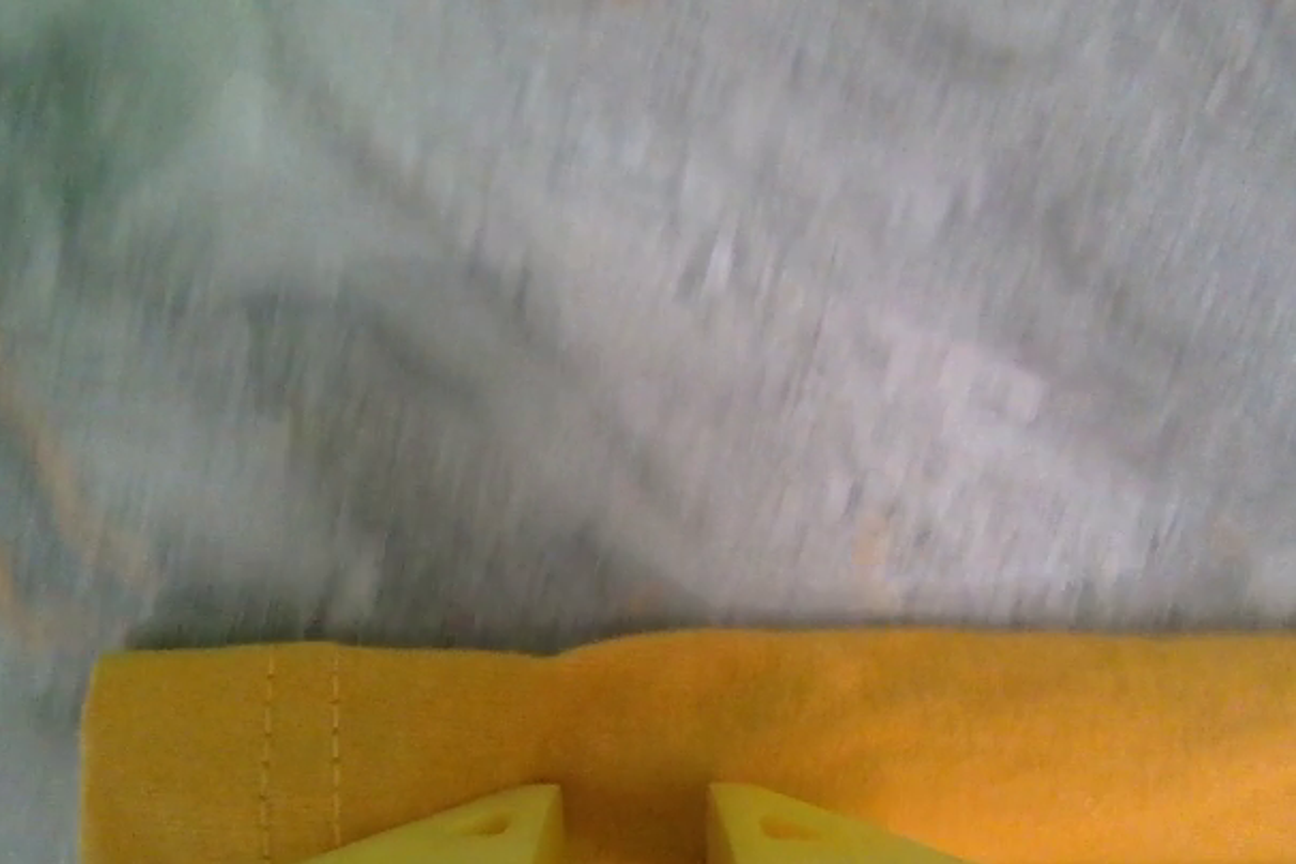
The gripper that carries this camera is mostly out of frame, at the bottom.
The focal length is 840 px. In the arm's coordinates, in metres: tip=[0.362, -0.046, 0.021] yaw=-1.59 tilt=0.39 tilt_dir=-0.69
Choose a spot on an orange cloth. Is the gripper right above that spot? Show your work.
Orange cloth: at (1117, 770)
Where the gripper would land: (633, 830)
Gap right in the image ~ 0.061 m
Gap up in the image ~ 0.000 m
Image right, in the arm's axes = (cos(yaw), sin(yaw)) = (cos(-1.59), sin(-1.59)) = (-0.019, -1.000)
Image up, in the arm's axes = (-sin(yaw), cos(yaw)) = (1.000, -0.019)
Move = gap right * image right + gap up * image up = 0.061 * (-0.019, -1.000) + 0.000 * (1.000, -0.019) = (-0.001, -0.061) m
Target = tip + move = (0.362, -0.046) + (-0.001, -0.061) = (0.361, -0.107) m
Distance to move = sqrt((-0.001)**2 + (-0.061)**2) = 0.061 m
Lined up (within 0.02 m)? 0.061 >= 0.02, so no
